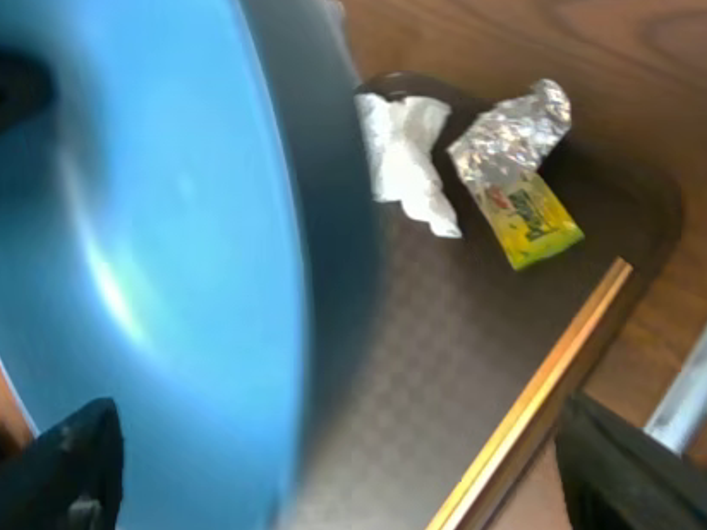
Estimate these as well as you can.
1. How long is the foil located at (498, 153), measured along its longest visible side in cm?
9.8 centimetres.
